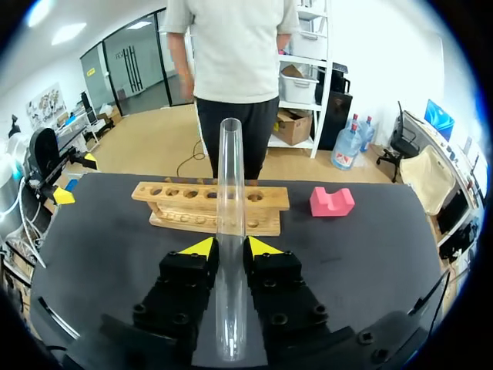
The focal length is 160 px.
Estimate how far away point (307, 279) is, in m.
0.198
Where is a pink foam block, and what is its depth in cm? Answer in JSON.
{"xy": [336, 204], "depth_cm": 26.6}
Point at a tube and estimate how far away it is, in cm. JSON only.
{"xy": [232, 277], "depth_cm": 9.4}
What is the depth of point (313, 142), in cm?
148.6
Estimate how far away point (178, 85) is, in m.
2.801
